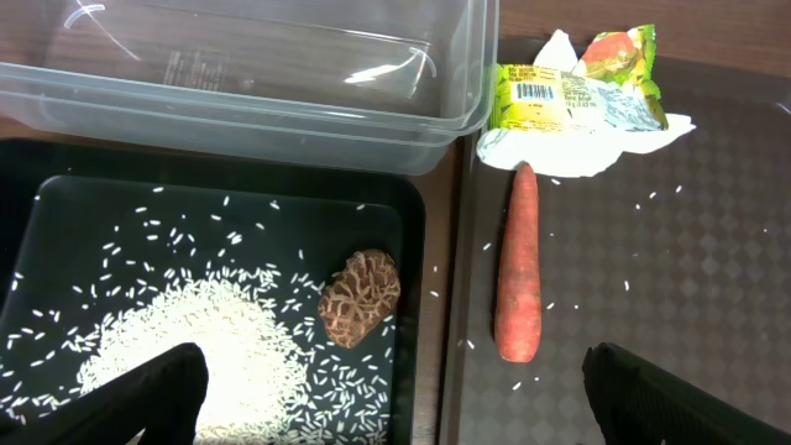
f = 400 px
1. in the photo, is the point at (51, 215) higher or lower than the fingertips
higher
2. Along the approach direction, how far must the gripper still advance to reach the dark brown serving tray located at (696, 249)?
7.3 inches
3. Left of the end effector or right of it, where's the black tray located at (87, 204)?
left
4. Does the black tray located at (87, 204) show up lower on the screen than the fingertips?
no
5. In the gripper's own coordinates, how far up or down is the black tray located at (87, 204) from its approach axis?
1.4 inches down
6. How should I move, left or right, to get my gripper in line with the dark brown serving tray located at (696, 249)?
right
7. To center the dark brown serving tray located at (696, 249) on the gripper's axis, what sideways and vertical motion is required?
8.7 inches to the right, 3.0 inches down
